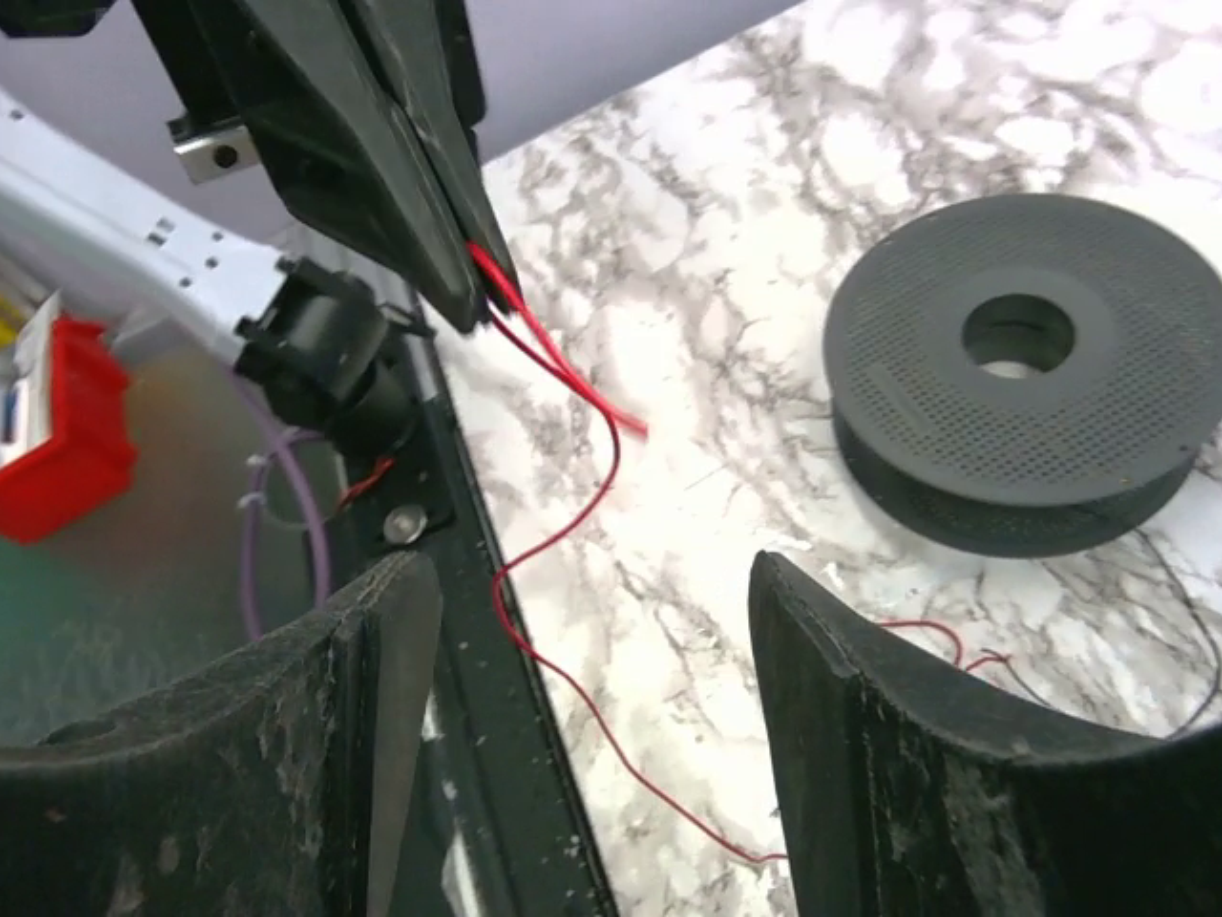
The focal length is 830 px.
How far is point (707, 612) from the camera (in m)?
0.47
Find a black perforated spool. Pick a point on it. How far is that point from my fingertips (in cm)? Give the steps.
Where the fingertips would meet: at (590, 569), depth ~ 14.9 cm
Black perforated spool: at (1039, 287), depth ~ 44.1 cm
Ahead = object depth - fingertip depth = 44.1 - 14.9 = 29.2 cm
Right of the fingertips ~ 23.0 cm
Down from the fingertips ~ -11.3 cm
Straight-line distance = sqrt(ahead**2 + right**2 + down**2) = sqrt(29.2**2 + 23.0**2 + (-11.3)**2) = 38.9 cm
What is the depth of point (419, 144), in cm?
16.3
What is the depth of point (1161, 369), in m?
0.40
